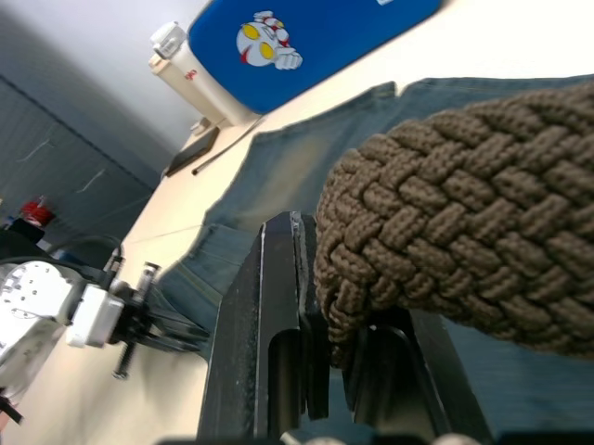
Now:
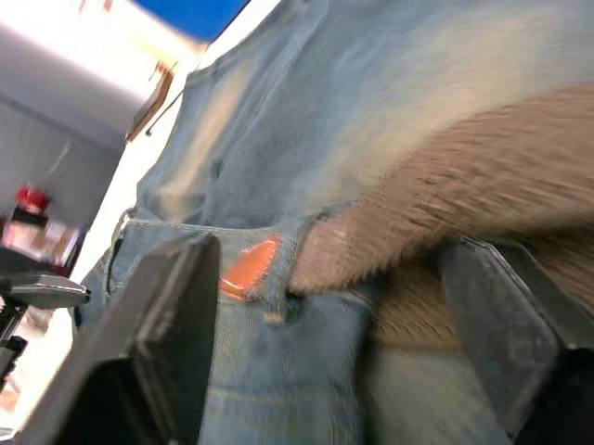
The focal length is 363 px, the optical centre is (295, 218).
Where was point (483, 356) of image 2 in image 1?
on the gripper
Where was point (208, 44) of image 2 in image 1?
[261, 115]
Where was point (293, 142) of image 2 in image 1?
hidden
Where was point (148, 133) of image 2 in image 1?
[194, 172]
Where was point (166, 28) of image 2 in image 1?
[229, 95]
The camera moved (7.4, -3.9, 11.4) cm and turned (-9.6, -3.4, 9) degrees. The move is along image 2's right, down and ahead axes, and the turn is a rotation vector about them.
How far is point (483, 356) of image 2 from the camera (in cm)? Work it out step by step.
Match in image 1: it moves with the camera, so can't triangulate
Depth by eye ≈ 7.5 cm
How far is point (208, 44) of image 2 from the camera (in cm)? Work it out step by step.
Match in image 1: (261, 115)
Lens distortion: small
With the camera's turn undone = (261, 115) rotated by (9.6, 3.4, -9) degrees = (260, 52)
Parallax in x = 260 − 208 = 52 px
Pixels from centre = 260 − 295 = -35 px
Depth = (focal length × move right − pixels from centre × move ahead) ÷ parallax = (363 × 7.4 − (-35) × 11.4) ÷ 52 = (2686.2 − (-399)) ÷ 52 = 3085.2 ÷ 52 = 59.3 cm
